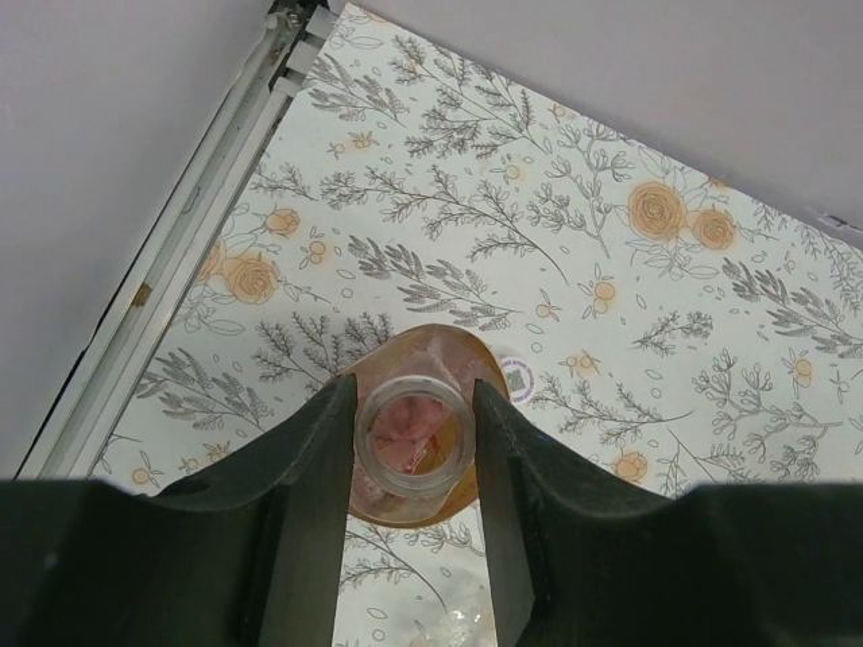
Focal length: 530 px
The bottle sits 12mm from the gripper's fingertips.
